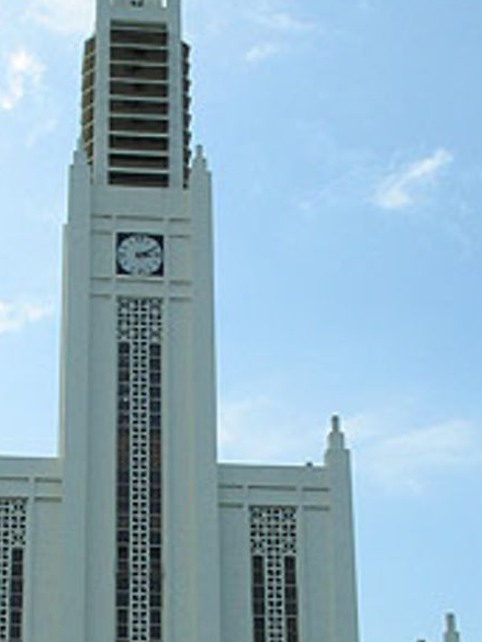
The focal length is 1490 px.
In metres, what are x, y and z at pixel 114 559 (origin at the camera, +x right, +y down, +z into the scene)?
(-2.92, 5.53, 34.22)

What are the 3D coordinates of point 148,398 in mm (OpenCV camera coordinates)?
(-2246, 1897, 36217)

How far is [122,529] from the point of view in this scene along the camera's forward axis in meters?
34.7

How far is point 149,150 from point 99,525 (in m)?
10.6

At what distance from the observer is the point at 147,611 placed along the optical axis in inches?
1341

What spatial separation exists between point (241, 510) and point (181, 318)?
16.9 ft

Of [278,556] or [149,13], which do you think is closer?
[278,556]

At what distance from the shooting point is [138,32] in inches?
1626

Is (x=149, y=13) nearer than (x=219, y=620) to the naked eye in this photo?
No

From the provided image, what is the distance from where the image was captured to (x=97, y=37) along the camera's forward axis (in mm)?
40948

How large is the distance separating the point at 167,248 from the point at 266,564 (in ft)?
27.9

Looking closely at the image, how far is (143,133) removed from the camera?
131ft

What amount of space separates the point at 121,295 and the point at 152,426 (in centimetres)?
352

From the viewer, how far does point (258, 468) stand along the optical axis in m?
35.8

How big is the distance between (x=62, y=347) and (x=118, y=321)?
1.54 meters

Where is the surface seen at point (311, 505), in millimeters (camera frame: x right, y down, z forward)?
(1689, 4430, 35747)

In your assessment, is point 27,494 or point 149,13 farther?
point 149,13

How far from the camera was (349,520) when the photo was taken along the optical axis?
35507 millimetres

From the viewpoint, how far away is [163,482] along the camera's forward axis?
35.3 meters

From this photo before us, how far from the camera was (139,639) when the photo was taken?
3377 cm

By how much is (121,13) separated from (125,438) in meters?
12.6
